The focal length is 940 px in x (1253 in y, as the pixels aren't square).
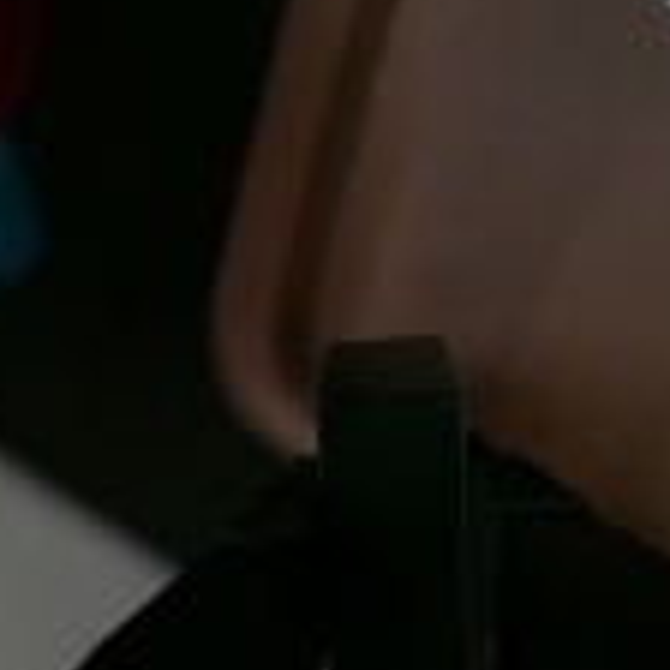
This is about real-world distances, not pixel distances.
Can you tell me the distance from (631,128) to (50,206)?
0.403 feet

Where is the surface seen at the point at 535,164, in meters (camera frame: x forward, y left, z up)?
(0.185, -0.040, 0.025)

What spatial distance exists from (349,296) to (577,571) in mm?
104

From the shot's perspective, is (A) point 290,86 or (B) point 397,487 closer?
(B) point 397,487

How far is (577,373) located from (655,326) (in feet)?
0.055

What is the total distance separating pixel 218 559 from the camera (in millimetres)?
106

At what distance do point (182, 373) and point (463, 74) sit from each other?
7.7cm

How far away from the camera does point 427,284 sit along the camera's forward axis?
0.193 meters

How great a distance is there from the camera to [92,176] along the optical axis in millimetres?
205

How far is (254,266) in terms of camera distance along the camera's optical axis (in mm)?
196

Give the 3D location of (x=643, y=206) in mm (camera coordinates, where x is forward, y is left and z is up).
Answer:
(182, -60, 19)

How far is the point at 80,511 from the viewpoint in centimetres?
21.7

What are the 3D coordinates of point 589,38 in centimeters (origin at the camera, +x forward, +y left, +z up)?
(17.9, -4.8, 4.2)

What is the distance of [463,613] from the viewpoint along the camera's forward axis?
0.113 metres

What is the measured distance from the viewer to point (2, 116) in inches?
8.12

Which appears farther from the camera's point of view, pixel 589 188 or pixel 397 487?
pixel 589 188

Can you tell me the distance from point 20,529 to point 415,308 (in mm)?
102

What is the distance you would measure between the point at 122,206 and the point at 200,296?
22 millimetres

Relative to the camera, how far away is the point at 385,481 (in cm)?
11.2

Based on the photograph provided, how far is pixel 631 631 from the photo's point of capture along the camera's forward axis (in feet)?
0.284

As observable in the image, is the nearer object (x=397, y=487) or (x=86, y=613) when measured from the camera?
(x=397, y=487)
